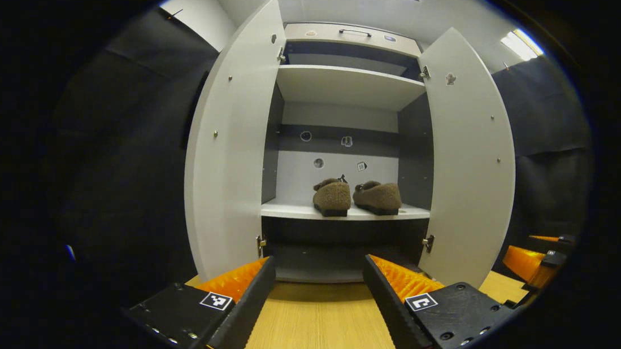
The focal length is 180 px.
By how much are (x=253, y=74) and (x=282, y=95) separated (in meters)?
0.32

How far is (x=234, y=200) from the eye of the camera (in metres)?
0.29

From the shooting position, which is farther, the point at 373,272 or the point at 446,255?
the point at 446,255

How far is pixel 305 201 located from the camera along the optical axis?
65.2cm

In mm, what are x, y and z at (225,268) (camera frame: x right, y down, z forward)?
(-138, 164, 225)

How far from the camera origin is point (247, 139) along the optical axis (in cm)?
33.3

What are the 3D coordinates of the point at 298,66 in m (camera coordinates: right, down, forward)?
(-0.045, -0.364, 0.447)

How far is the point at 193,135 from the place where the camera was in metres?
0.17

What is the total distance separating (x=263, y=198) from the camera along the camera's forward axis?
514mm

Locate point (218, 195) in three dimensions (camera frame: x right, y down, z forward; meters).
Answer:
(-0.133, 0.032, 0.236)

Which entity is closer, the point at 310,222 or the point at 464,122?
the point at 464,122

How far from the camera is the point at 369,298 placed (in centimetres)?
40.4

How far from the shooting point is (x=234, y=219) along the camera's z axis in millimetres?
285

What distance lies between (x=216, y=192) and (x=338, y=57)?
67.5cm

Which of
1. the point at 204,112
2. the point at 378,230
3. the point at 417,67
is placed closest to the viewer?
the point at 204,112

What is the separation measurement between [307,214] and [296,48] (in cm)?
65.4

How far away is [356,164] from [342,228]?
0.937ft

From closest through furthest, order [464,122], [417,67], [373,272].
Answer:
[373,272], [464,122], [417,67]

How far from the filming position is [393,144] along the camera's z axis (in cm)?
68.0

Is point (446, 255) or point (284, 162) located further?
point (284, 162)

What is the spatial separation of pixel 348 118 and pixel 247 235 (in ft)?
1.89

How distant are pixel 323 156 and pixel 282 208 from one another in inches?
11.58

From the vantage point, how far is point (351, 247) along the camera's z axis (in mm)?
621
